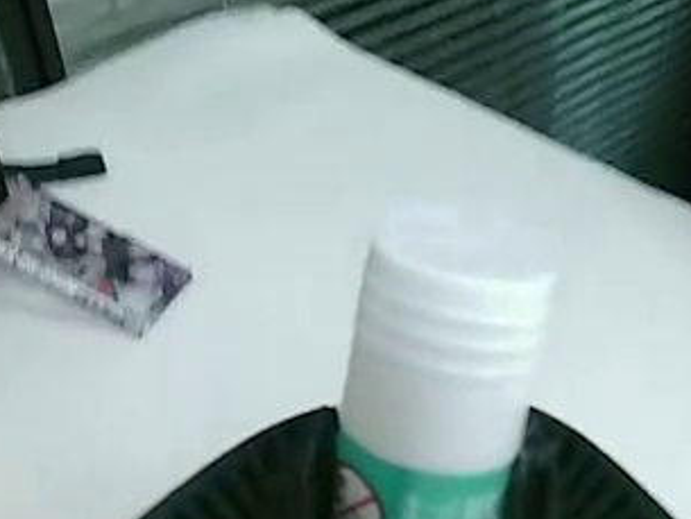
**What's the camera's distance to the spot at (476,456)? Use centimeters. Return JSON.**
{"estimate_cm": 12.5}

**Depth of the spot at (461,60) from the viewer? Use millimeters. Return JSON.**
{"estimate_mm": 1004}

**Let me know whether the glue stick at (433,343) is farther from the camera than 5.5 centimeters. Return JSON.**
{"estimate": true}

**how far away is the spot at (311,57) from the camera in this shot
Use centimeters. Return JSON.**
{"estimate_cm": 71.0}

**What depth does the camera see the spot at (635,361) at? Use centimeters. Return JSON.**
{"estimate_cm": 45.6}

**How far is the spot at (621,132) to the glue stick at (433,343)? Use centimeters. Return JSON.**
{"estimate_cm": 116.8}

